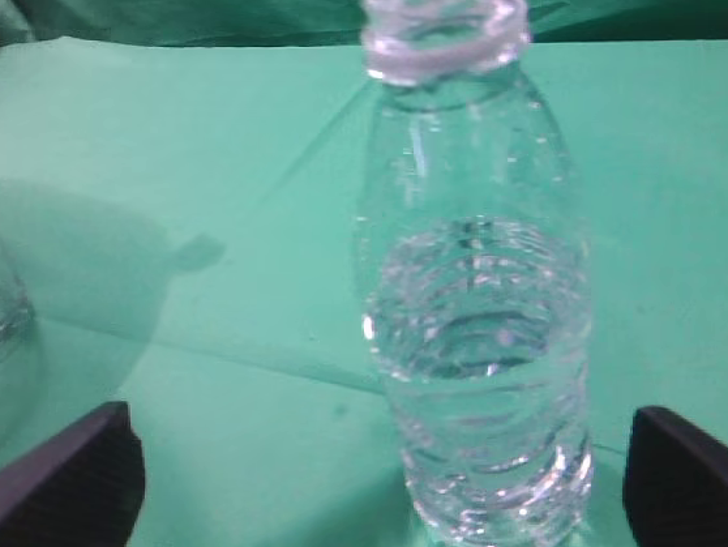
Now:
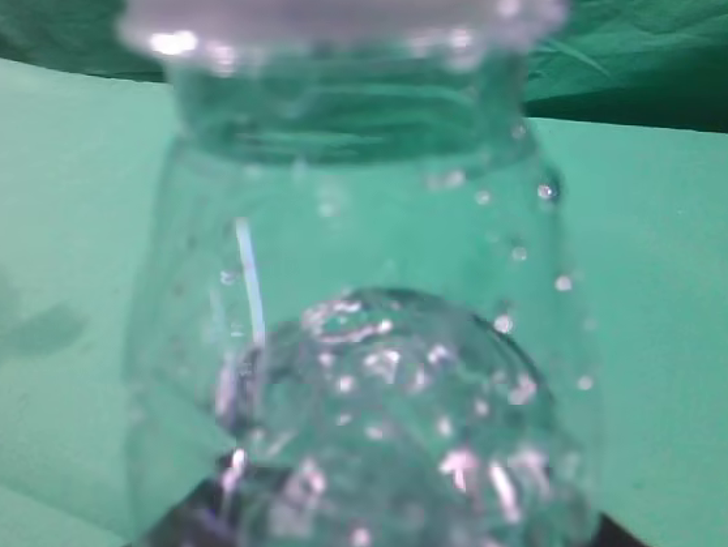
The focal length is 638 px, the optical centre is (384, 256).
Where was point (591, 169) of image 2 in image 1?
[614, 85]
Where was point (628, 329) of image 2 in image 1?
[641, 211]
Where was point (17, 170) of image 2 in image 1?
[132, 136]
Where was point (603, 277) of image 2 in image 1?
[622, 173]
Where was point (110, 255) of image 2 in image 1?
[227, 195]
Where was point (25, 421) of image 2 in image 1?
[200, 313]
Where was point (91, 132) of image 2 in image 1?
[183, 97]
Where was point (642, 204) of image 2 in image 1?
[656, 111]
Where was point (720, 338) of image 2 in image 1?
[714, 210]
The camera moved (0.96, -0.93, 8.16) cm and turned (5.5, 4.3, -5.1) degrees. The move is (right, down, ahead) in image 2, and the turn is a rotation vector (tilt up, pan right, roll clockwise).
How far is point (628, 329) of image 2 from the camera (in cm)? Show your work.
Same point in image 1: (641, 211)
Lens distortion: small
With the camera's turn undone = (641, 211) rotated by (-5.5, -4.3, 5.1) degrees = (587, 293)
Shift in x = 587 − 628 = -41 px
Pixels from centre = 587 − 384 = 203 px
Depth = (focal length × move right − pixels from centre × move ahead) ÷ shift = (638 × 0.96 − 203 × 8.16) ÷ (-41) = (612.48 − 1656.48) ÷ (-41) = -1044 ÷ (-41) = 25.5 cm
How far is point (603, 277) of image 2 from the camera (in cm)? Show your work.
Same point in image 1: (622, 173)
Lens distortion: small
With the camera's turn undone = (622, 173) rotated by (-5.5, -4.3, 5.1) degrees = (571, 255)
Shift in x = 571 − 603 = -32 px
Pixels from centre = 571 − 384 = 187 px
Depth = (focal length × move right − pixels from centre × move ahead) ÷ shift = (638 × 0.96 − 187 × 8.16) ÷ (-32) = (612.48 − 1525.92) ÷ (-32) = -913.44 ÷ (-32) = 28.5 cm
